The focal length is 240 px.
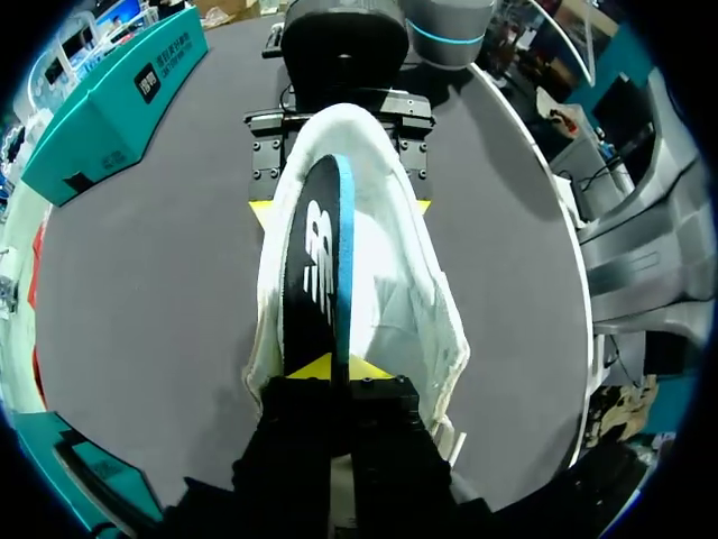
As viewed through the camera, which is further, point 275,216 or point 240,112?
point 240,112

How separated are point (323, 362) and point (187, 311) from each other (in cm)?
15.1

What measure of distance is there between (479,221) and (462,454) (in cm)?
24.1

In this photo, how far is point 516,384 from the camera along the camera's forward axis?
0.598 feet

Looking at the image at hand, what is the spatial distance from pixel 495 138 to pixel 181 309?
1.455 feet

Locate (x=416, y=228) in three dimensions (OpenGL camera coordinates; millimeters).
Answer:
(33, 20, -114)

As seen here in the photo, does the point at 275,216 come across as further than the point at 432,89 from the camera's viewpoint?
No

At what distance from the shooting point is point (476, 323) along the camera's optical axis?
0.637 feet

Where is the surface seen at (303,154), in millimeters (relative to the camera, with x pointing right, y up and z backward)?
(-23, 56, -105)

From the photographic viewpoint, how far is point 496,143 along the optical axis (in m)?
0.264

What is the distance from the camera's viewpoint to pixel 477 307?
7.81 inches

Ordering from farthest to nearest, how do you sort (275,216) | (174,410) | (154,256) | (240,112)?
1. (240,112)
2. (154,256)
3. (174,410)
4. (275,216)

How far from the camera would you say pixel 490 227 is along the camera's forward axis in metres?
0.222

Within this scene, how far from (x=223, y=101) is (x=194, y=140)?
8.0 centimetres

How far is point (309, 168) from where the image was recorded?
113mm

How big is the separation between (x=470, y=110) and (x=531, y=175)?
138 mm

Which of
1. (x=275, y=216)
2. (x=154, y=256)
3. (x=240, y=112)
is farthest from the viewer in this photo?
(x=240, y=112)

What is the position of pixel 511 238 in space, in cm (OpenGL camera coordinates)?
(18.0, 3.4, -22.3)

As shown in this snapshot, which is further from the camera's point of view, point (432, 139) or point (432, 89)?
point (432, 89)

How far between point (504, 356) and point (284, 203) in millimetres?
234

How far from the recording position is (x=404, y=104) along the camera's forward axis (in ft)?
0.424

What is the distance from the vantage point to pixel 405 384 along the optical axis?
0.261 feet

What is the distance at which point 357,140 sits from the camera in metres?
0.100
